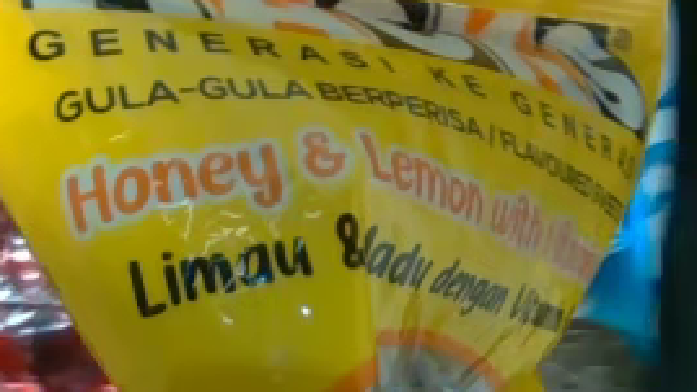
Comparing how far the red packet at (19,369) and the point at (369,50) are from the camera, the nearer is the point at (369,50).
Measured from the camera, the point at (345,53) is 112 mm away.
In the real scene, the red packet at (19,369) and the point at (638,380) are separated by 146 mm, point to point.
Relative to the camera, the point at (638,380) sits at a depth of 204 mm.
